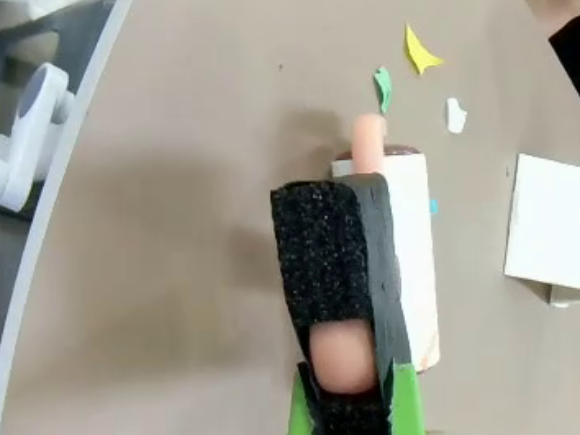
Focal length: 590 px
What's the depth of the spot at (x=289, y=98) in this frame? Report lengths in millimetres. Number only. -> 264
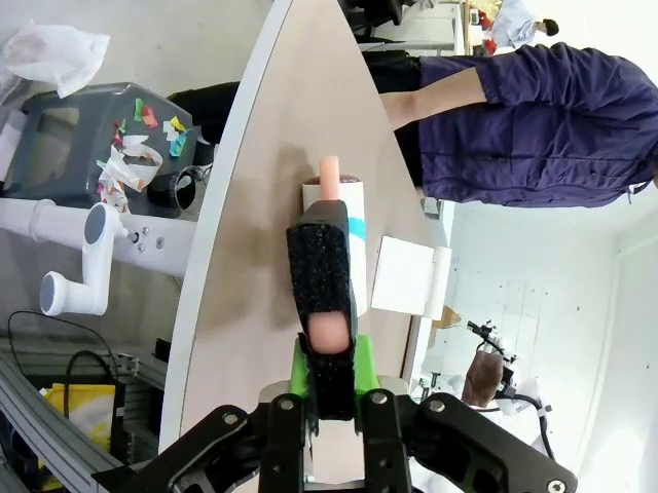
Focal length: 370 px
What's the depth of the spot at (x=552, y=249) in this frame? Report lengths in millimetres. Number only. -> 3696
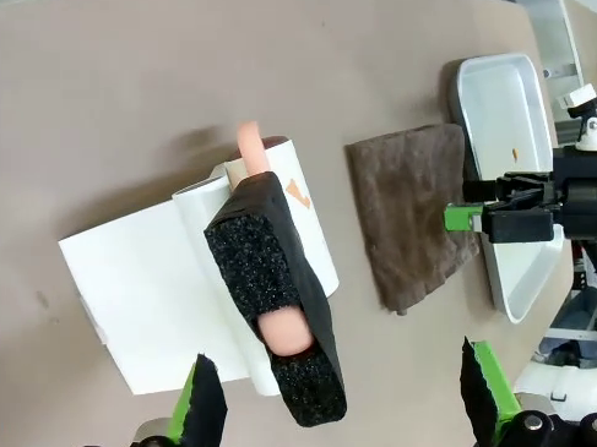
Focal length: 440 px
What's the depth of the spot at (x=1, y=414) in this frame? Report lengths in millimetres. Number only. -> 193
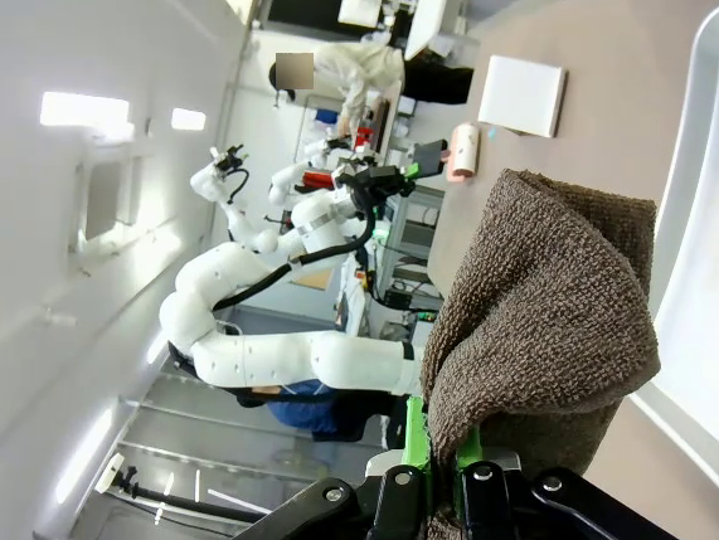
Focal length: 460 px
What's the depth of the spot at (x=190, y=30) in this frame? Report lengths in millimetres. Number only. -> 3650
